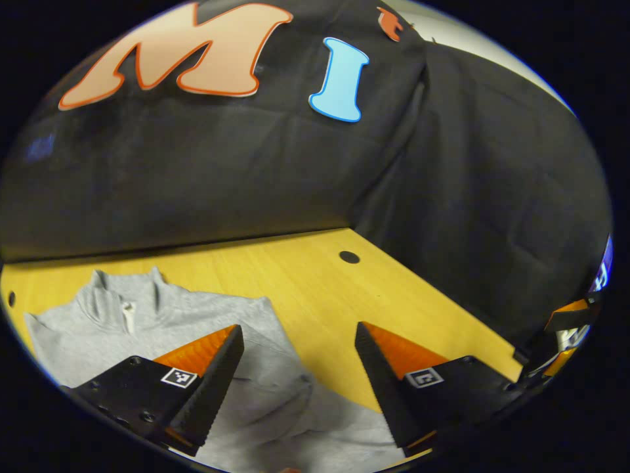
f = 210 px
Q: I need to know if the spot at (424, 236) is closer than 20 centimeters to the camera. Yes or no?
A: no
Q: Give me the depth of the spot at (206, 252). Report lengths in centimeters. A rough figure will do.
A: about 33 centimeters
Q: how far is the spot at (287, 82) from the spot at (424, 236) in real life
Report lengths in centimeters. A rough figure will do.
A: about 55 centimeters
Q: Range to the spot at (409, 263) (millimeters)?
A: about 606 millimeters
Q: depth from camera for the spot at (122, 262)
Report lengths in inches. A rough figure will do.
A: about 9 inches
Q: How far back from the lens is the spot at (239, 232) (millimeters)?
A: about 360 millimeters
